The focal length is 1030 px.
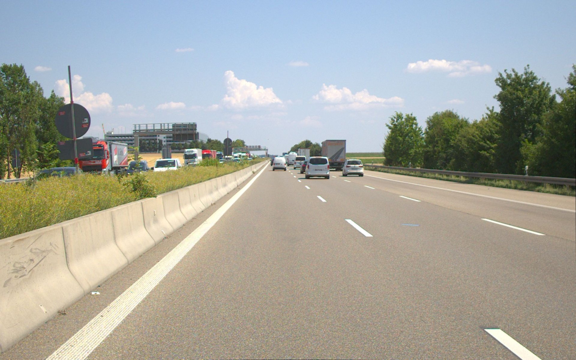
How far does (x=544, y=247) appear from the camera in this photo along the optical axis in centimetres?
1843

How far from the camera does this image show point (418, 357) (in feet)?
26.6

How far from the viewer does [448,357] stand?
8.14 m

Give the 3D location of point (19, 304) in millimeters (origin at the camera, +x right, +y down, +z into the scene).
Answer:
(-2331, 1115, 8986)

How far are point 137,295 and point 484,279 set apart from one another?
4676 mm

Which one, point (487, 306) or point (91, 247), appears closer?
point (487, 306)

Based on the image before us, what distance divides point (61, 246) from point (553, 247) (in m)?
10.3

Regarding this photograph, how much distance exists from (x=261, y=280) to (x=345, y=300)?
2204 millimetres

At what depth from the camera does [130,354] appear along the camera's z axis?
26.9ft

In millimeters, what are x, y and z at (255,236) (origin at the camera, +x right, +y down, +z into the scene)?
(-629, 1214, 20920)

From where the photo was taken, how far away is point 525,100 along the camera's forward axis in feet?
227

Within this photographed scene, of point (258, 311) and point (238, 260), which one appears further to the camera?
point (238, 260)

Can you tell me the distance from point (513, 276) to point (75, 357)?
7.48 m

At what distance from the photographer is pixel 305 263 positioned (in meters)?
15.5

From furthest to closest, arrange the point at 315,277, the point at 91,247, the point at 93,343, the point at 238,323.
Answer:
the point at 315,277 → the point at 91,247 → the point at 238,323 → the point at 93,343

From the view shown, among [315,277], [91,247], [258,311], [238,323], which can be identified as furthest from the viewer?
[315,277]

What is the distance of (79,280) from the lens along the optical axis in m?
11.3

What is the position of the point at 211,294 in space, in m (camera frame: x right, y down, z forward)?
(-0.86, 1.36, 11.88)

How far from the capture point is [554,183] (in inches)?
2072

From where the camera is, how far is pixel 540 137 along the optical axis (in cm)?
6835

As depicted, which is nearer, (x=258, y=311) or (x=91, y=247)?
(x=258, y=311)

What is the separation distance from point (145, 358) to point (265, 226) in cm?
1606

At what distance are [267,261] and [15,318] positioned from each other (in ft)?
24.5
